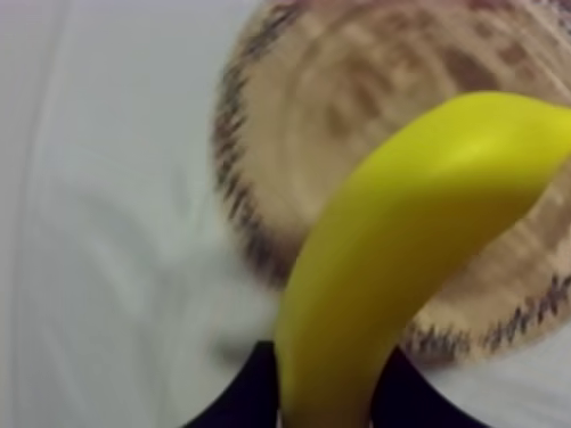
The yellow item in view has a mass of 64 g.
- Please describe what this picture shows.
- A dark gripper holds a yellow banana over a blurry, round, tan board or plate with a dark patterned edge, resting on a pale surface.
- How much farther into the scene does point <103, 192> lie than point <263, 198>?
- around 64 mm
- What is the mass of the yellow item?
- The yellow item has a mass of 64 g.
- Let me know the depth of the round wooden board at pixel <308, 101>.
- around 334 mm
- Please give distance of the round wooden board at pixel <308, 101> from point <81, 189>.
- around 252 mm
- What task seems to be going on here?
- Moving a banana to or from a round board
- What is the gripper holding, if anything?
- A yellow banana
